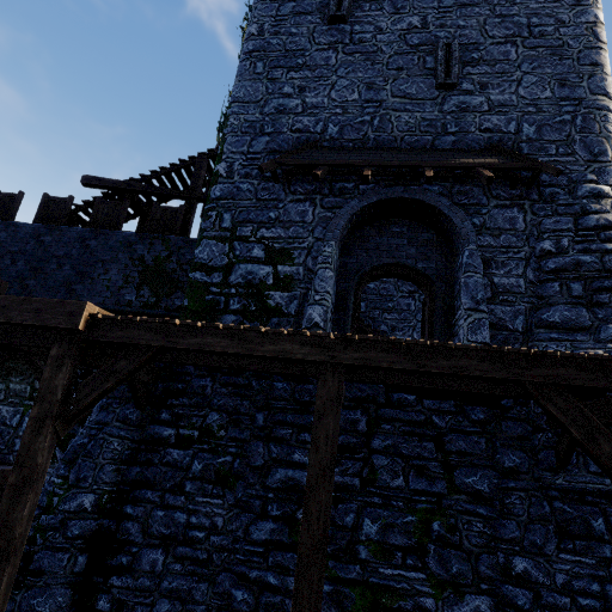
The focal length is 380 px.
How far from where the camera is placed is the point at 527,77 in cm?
972

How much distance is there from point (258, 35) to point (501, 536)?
1377 centimetres

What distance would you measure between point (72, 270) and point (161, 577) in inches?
365

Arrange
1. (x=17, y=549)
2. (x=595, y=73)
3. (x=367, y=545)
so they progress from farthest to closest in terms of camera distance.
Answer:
1. (x=595, y=73)
2. (x=367, y=545)
3. (x=17, y=549)

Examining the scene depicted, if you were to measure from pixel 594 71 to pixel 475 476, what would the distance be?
10.1 meters

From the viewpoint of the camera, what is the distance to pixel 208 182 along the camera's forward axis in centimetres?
1626

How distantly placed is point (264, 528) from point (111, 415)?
363 centimetres

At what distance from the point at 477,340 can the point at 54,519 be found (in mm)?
8277

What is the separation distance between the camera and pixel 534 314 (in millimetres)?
7665

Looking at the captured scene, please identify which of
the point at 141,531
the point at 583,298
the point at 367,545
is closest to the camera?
the point at 367,545

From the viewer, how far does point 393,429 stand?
694 cm

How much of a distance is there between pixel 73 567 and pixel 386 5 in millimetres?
15147

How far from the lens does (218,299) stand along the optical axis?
8.88m

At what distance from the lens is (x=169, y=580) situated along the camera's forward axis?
6.11 metres

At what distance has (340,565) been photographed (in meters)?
5.97

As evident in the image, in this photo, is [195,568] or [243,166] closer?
[195,568]

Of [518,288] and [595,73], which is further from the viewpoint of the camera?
[595,73]

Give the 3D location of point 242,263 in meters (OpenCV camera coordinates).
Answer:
(-1.50, -0.98, 9.11)

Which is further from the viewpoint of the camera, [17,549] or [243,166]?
[243,166]

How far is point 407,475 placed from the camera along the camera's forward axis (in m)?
6.60

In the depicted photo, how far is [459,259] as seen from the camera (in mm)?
8608

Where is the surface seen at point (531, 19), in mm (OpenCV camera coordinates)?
(5984, -7557, 10338)

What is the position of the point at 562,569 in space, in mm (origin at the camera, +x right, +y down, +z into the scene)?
(3934, 4047, 5582)
